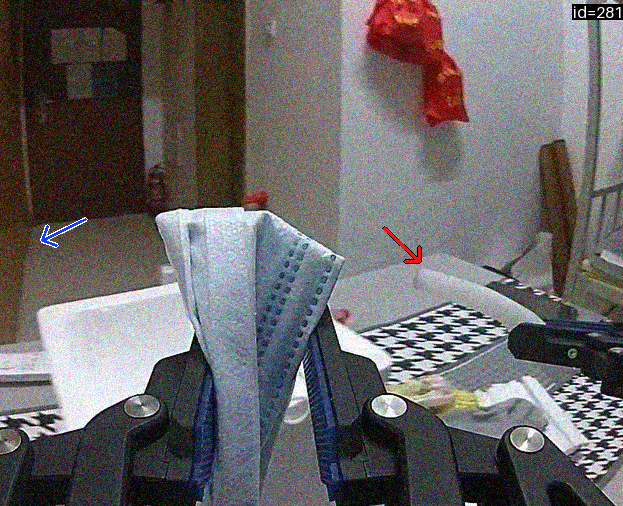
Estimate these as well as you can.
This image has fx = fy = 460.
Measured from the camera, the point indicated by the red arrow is eighty-six centimetres away.
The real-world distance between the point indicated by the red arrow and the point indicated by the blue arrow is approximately three hundred fifteen centimetres.
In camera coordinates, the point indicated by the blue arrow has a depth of three hundred seven centimetres.
